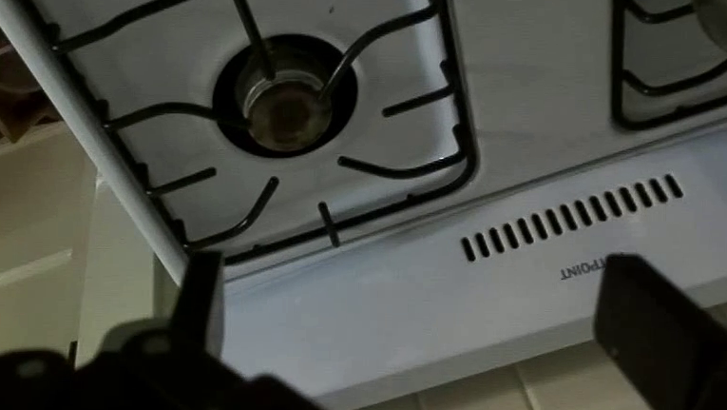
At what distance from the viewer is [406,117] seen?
0.492m

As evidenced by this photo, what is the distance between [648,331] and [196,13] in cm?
32.2

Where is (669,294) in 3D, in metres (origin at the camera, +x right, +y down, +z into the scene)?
(0.059, 0.017, 0.144)

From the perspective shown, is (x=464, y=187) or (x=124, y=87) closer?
(x=124, y=87)

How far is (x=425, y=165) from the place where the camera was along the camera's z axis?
0.524 meters

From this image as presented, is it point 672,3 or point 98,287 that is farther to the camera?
point 98,287

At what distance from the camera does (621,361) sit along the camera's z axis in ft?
0.519

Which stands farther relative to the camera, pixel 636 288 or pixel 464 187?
pixel 464 187

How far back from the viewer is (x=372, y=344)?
1.678ft

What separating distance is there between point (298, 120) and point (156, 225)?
0.437 ft

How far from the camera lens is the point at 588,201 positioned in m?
0.542

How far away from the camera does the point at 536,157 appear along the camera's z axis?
0.540 m

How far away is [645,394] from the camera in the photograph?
0.487ft

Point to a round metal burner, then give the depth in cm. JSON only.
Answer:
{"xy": [286, 115], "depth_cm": 45.2}

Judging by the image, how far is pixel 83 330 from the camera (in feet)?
2.283

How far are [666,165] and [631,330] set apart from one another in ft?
1.412

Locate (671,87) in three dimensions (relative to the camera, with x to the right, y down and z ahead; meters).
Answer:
(0.213, -0.082, 0.520)

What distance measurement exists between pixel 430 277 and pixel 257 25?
0.229 meters
